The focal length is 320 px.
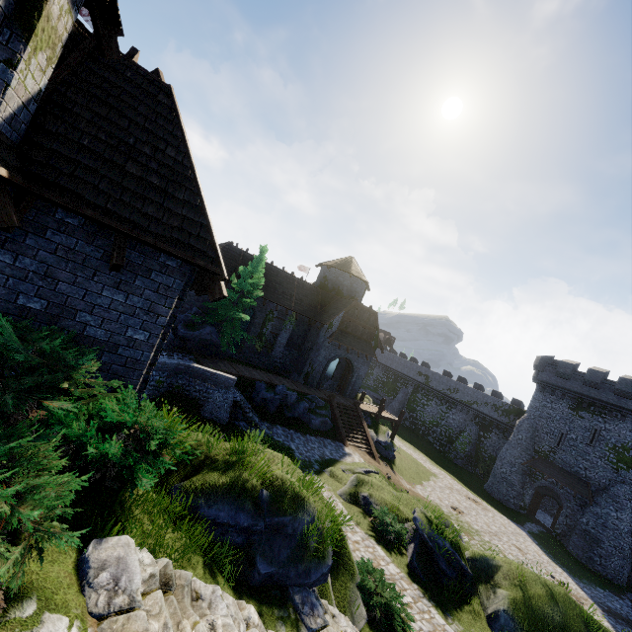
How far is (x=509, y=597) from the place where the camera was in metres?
11.1

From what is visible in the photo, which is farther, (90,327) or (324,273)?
(324,273)

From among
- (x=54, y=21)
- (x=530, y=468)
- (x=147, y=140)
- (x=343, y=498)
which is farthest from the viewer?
(x=530, y=468)

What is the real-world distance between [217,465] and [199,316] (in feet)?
59.6

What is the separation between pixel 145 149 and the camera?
579 cm

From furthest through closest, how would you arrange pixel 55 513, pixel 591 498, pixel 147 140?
pixel 591 498 → pixel 147 140 → pixel 55 513

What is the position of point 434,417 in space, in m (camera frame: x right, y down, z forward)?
(18.39, 15.78, 49.25)

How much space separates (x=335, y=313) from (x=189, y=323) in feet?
42.5

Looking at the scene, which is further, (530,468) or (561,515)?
(530,468)

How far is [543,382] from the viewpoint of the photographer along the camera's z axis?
35969mm

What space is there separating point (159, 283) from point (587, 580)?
37.2 m

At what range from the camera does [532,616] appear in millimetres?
10836

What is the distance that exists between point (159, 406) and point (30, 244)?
13596 millimetres

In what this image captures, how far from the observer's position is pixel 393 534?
43.4 ft

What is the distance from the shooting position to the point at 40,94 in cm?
454

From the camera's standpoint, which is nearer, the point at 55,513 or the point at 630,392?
the point at 55,513

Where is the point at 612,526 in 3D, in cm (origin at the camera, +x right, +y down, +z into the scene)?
(2593, 1842, 2761)

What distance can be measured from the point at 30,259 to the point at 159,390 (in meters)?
13.3

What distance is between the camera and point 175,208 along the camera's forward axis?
5.71m

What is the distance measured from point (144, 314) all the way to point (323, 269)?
29386 mm

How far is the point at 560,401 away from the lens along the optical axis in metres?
34.4

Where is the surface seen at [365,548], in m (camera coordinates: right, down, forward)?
(1.95, 9.11, 12.38)

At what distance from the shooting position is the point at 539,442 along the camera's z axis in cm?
3456
